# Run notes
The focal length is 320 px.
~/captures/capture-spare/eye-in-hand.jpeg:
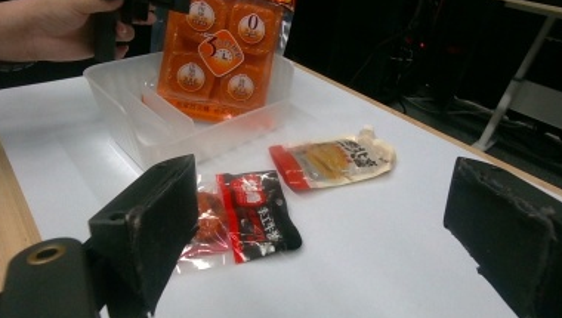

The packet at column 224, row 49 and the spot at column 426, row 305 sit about three hundred seventy-eight millimetres from each other.
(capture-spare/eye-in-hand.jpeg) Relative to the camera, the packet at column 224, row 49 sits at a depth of four hundred thirty-six millimetres.
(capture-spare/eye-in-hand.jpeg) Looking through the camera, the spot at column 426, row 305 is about two hundred seventy-two millimetres away.
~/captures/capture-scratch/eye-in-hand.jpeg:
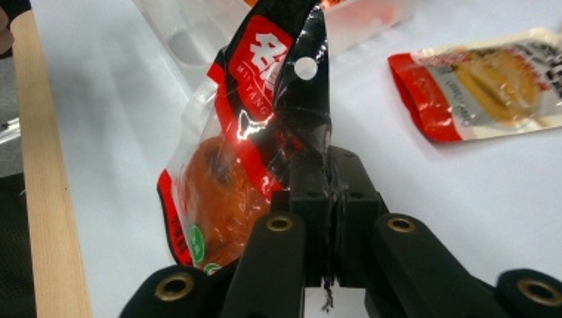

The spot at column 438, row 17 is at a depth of two hundred eighty-seven millimetres.
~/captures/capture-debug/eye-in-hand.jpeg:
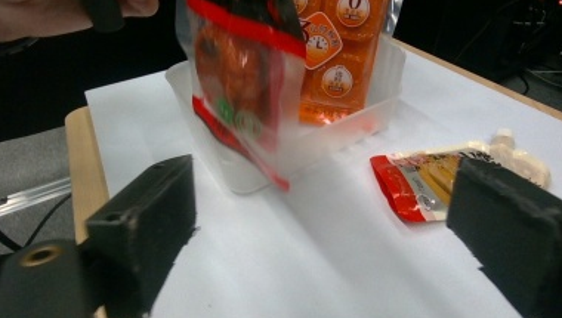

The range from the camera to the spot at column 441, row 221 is two hundred eighty-five millimetres.
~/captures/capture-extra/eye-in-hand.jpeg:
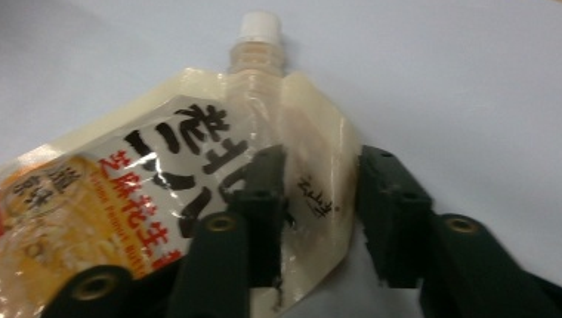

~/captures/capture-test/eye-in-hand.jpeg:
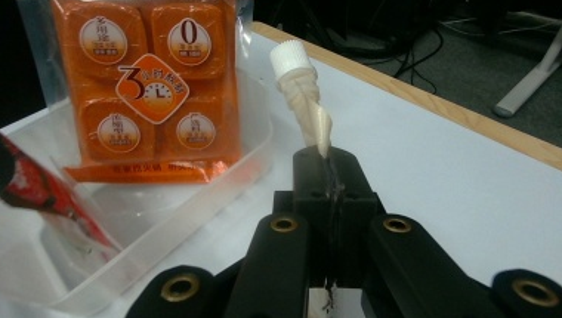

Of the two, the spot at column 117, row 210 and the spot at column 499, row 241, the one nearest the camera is the spot at column 499, row 241.
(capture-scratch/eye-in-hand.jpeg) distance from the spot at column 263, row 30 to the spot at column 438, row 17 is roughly two hundred fifty millimetres
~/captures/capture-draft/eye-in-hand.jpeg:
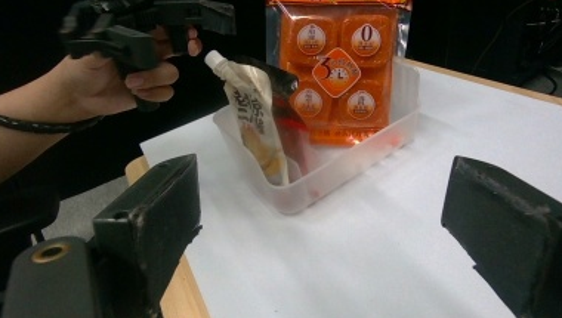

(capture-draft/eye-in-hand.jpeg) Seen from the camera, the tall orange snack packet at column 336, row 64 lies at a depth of four hundred five millimetres.
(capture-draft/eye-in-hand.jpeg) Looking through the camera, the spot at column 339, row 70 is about four hundred six millimetres away.
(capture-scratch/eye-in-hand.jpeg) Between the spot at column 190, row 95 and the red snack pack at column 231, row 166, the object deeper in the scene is the spot at column 190, row 95.
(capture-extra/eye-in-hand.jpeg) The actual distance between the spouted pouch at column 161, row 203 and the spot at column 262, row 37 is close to seventy-one millimetres.
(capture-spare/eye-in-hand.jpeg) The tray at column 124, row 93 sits four hundred twenty-one millimetres from the camera.
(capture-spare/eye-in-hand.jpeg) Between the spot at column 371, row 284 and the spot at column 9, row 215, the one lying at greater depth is the spot at column 9, row 215.
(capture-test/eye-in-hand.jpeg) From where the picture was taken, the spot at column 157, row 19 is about two hundred sixty-five millimetres away.
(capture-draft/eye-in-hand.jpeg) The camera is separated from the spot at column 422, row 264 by two hundred eighty-one millimetres.
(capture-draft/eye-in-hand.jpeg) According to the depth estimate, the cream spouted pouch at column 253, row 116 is three hundred twenty-six millimetres from the camera.
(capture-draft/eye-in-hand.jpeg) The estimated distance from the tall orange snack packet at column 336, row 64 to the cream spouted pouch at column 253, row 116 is one hundred forty-seven millimetres.
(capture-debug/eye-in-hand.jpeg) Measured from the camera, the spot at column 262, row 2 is one hundred twenty-nine millimetres away.
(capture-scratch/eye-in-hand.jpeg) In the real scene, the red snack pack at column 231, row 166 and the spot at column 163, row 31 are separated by two hundred thirty-nine millimetres, point to point.
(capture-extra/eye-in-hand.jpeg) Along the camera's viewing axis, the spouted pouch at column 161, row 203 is ninety-nine millimetres out.
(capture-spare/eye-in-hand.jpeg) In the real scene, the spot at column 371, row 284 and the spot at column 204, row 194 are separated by one hundred eighty-three millimetres, point to point.
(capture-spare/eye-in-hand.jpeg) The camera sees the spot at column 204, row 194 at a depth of three hundred thirty-two millimetres.
